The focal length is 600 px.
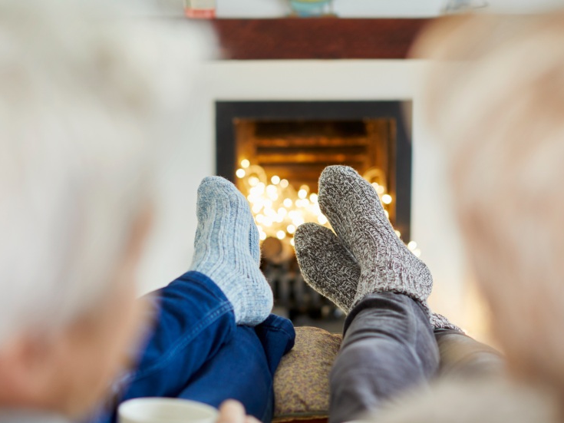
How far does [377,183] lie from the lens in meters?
2.35

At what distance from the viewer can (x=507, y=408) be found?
0.27 m

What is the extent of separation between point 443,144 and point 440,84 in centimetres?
3

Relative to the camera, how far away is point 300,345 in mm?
852

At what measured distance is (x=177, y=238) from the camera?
2359 mm

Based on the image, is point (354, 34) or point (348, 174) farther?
point (354, 34)

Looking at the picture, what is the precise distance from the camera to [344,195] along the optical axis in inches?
47.3

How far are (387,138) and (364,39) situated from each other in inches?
15.8

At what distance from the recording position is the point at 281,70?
2288 mm

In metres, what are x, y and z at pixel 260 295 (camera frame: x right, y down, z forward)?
(-0.03, 0.11, 0.78)

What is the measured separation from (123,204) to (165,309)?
283 mm

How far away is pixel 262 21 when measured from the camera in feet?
6.97

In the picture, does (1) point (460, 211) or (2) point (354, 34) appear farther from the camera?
(2) point (354, 34)

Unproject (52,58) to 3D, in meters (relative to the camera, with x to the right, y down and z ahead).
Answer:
(-0.10, -0.07, 0.28)

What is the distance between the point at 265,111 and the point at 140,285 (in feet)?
6.62

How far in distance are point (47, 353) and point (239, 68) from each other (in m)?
2.10

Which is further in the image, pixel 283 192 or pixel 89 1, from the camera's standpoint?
pixel 283 192

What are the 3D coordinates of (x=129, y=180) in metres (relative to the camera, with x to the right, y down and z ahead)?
(-0.07, -0.01, 0.29)

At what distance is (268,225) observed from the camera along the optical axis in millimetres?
2325

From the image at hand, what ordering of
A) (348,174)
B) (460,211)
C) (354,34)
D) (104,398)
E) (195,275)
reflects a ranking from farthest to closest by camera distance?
1. (354,34)
2. (348,174)
3. (195,275)
4. (104,398)
5. (460,211)

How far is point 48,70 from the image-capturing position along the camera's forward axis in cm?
28

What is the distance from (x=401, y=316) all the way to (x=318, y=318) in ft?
5.58

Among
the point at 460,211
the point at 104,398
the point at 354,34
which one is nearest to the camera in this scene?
the point at 460,211
